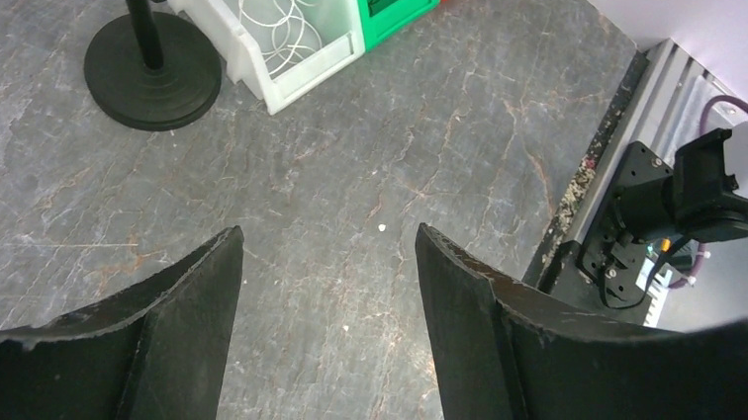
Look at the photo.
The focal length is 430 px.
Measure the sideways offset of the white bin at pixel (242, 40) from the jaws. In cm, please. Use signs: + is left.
+7.0
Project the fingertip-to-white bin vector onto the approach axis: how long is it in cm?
22.2
